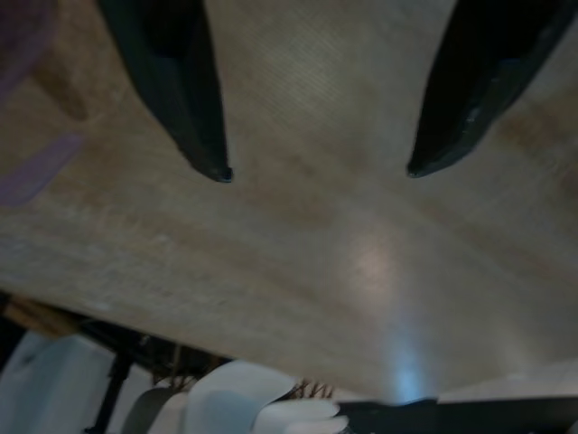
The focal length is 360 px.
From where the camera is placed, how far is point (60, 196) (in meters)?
0.316

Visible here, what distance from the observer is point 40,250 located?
378 mm

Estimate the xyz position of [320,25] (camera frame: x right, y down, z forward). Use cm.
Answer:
(1.6, -11.0, 20.5)

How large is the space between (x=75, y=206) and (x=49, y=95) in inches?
4.47

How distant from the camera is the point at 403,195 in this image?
301mm

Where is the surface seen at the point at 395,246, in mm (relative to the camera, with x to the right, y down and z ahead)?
(100, 25, 352)

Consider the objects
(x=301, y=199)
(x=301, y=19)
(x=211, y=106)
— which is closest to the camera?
(x=211, y=106)

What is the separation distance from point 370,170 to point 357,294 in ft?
0.614

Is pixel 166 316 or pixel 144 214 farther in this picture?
pixel 166 316

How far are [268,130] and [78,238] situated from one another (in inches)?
9.34

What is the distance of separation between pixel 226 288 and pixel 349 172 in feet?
0.717

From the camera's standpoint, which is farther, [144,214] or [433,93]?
[144,214]

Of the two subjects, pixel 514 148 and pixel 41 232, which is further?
pixel 41 232

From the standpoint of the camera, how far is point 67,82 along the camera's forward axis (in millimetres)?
235

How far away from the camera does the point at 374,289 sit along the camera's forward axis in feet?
1.353

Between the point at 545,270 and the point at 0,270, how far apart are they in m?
0.599

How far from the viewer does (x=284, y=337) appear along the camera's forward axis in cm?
51.5

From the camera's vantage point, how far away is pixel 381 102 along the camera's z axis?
0.783 ft

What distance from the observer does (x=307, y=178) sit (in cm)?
29.0

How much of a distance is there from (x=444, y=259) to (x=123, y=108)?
317mm

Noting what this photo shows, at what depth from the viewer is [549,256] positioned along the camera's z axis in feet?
1.169

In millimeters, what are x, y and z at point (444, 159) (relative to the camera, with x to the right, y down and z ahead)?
(40, -16, 95)

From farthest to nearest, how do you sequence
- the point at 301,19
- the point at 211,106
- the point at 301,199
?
the point at 301,199 > the point at 301,19 > the point at 211,106
